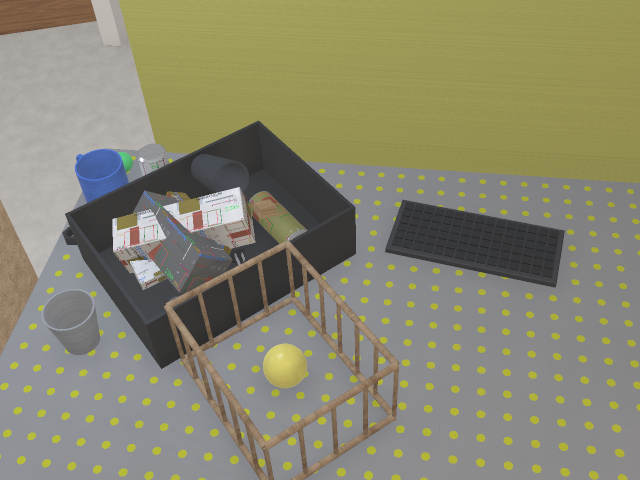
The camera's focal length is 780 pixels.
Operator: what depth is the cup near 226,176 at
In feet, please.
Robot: Somewhere near 4.7 feet.
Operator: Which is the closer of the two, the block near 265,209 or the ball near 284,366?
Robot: The ball, by the look of it.
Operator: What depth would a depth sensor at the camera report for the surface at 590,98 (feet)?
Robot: Approximately 5.6 feet.
